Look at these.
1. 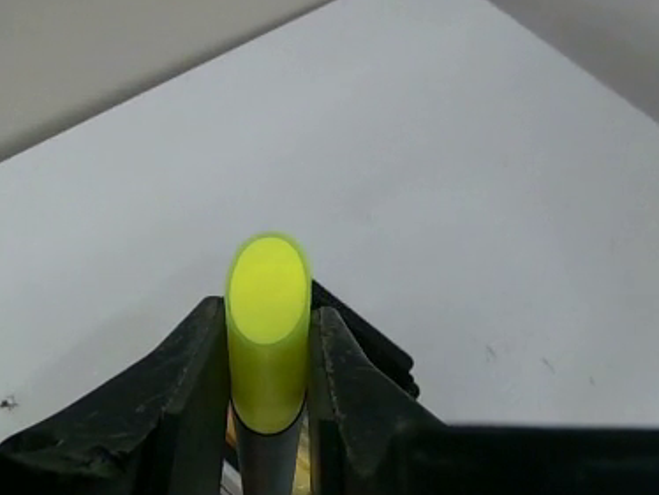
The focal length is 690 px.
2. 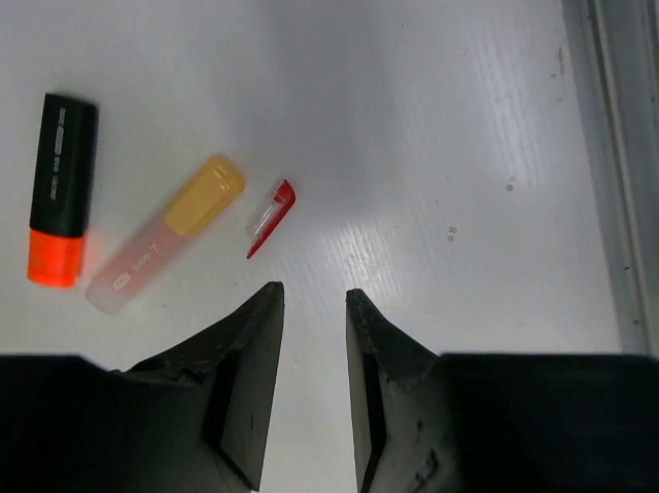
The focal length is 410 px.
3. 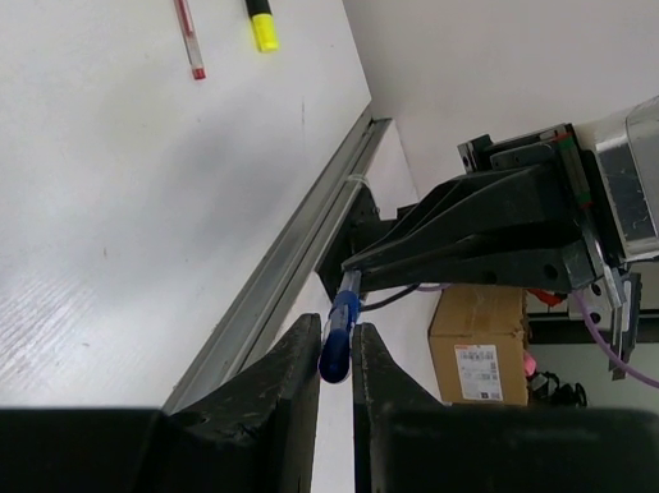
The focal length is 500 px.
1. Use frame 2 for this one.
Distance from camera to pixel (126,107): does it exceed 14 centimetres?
Yes
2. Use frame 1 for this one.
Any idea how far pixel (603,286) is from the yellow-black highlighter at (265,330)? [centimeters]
Approx. 41.3 centimetres
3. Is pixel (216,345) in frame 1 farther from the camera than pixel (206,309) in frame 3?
No
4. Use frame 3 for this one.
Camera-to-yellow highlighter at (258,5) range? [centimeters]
Approx. 49.7 centimetres
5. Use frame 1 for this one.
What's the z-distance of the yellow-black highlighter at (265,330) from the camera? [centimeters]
Approx. 12.0 centimetres
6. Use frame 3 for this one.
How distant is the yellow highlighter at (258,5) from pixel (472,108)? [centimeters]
Approx. 41.8 centimetres
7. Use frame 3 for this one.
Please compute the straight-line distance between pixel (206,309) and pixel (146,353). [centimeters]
Approx. 6.9 centimetres
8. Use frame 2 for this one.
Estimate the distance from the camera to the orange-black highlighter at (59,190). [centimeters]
Approx. 20.9 centimetres
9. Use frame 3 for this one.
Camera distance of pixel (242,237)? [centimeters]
Approx. 46.0 centimetres
